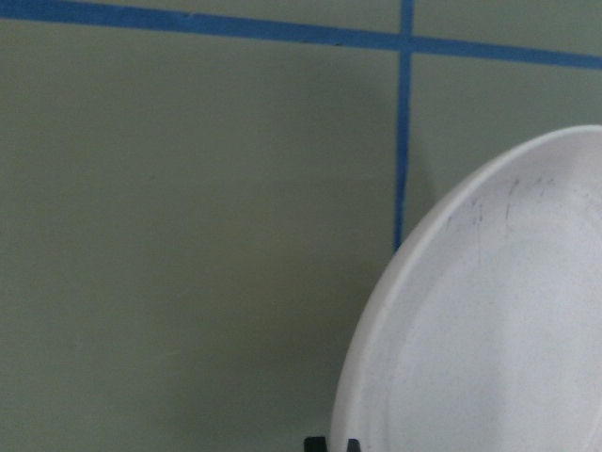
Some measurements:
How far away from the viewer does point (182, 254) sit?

The depth is 0.243 m.

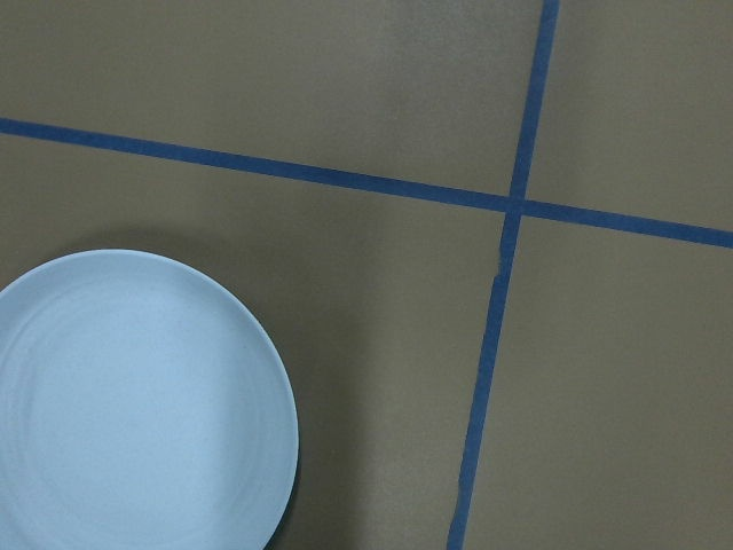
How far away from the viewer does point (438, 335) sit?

The depth is 0.339 m.

